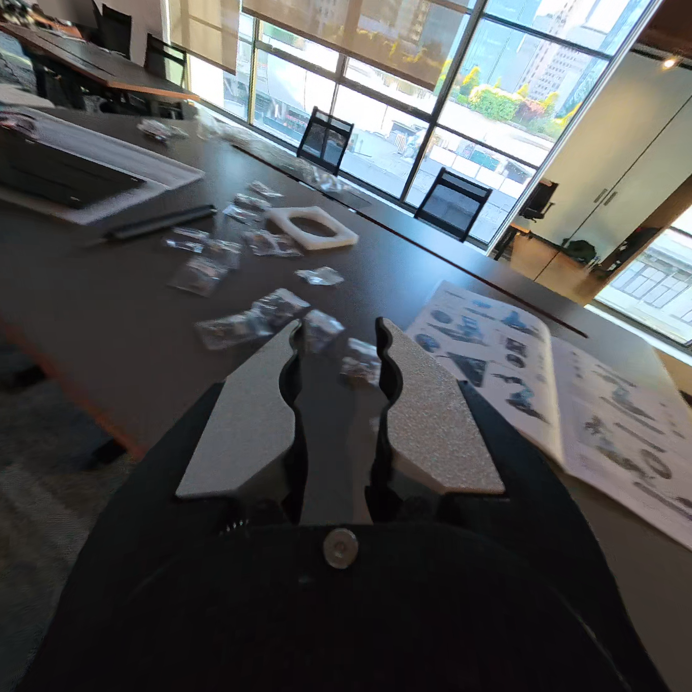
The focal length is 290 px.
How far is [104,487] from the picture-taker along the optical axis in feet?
3.34

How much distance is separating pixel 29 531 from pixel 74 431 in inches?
13.34

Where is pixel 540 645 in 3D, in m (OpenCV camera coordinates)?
(0.027, 0.041, 0.040)

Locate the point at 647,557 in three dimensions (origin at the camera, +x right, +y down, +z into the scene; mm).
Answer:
(252, 177, 243)

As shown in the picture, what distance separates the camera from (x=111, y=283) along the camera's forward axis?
0.28 meters

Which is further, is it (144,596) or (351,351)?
(351,351)

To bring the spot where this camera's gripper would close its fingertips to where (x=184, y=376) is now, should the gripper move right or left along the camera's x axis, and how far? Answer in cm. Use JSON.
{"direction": "left", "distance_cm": 12.8}

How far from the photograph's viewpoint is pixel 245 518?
6.6 cm

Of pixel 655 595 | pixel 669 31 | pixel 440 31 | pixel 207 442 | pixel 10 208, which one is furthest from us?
pixel 440 31

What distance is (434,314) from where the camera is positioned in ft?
1.40

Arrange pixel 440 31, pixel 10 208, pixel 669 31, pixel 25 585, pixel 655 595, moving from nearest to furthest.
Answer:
pixel 655 595 < pixel 10 208 < pixel 25 585 < pixel 669 31 < pixel 440 31

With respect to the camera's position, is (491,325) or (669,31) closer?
(491,325)

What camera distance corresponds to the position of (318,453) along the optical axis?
221 mm

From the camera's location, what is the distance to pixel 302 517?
0.19m

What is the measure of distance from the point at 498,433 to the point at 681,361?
4.10 metres

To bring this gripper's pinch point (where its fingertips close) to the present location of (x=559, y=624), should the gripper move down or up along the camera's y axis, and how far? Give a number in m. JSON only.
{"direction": "down", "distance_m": 0.053}

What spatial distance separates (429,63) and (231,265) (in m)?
3.76

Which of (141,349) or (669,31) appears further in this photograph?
(669,31)

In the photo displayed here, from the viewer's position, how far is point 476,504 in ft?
0.20

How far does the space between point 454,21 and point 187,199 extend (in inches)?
144.64

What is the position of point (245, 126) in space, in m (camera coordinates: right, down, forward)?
(-1.385, -3.026, 4.006)

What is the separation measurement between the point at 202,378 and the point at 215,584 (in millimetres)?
214

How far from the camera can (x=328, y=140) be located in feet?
8.43

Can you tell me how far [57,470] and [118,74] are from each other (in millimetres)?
2793

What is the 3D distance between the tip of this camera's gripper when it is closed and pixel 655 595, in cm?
32.1

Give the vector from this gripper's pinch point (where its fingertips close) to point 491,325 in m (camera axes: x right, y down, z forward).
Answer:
(0.221, -0.017, 0.285)

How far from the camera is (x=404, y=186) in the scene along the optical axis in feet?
11.31
